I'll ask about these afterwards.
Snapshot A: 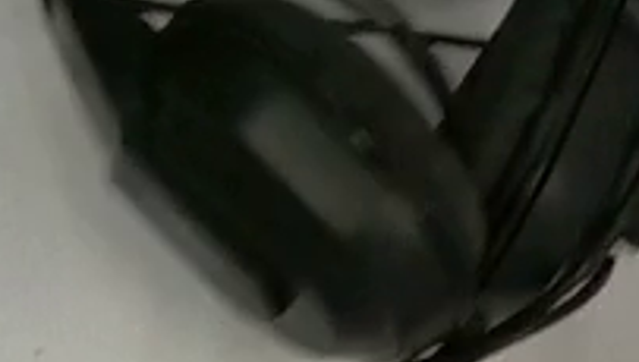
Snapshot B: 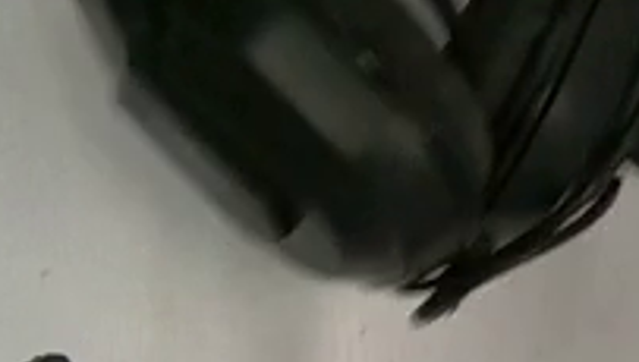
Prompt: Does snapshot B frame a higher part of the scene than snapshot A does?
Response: No

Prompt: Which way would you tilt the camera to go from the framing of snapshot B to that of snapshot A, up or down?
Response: Up

